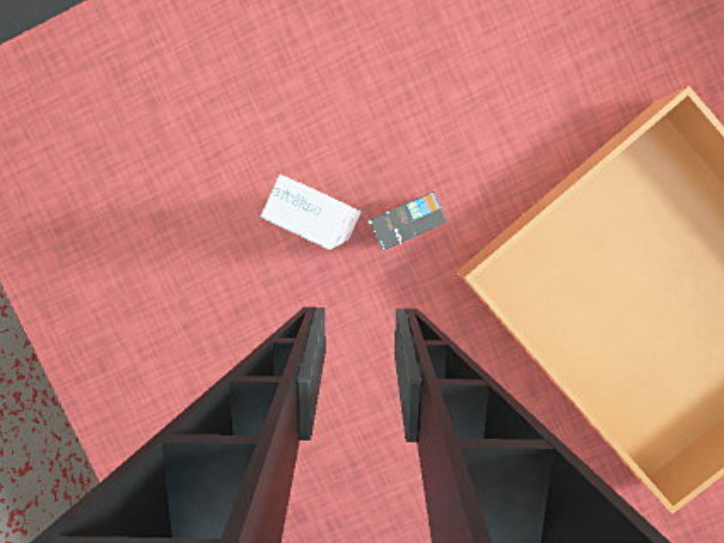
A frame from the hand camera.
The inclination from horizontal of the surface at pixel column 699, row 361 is 0 degrees.
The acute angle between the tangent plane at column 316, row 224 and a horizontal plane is 0 degrees.
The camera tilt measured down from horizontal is 83 degrees.
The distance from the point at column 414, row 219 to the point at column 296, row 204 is 8.0 centimeters.
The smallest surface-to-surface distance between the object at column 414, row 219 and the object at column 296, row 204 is 1.0 centimeters.
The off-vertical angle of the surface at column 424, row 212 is 90 degrees.
